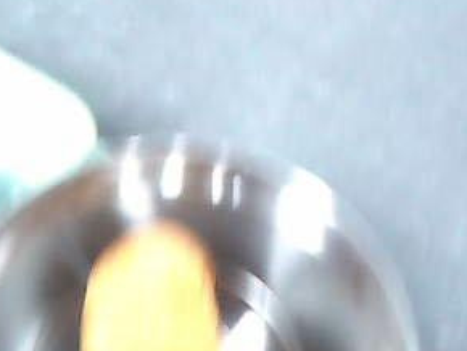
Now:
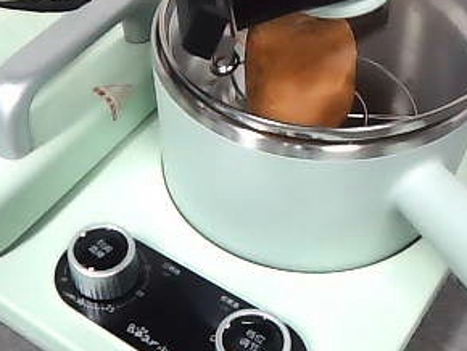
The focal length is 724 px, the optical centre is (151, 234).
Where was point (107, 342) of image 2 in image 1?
out of view
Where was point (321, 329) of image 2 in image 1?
out of view
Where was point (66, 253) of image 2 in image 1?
out of view
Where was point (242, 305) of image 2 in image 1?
out of view
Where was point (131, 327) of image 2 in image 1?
out of view
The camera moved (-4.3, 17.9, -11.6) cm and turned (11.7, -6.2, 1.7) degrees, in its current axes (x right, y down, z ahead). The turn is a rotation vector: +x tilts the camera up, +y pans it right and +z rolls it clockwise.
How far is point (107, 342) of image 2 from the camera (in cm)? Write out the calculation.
Same point in image 1: out of view, so can't triangulate
Depth ≈ 33.7 cm
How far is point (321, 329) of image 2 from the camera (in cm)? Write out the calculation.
Same point in image 1: out of view, so can't triangulate
Depth ≈ 33.8 cm
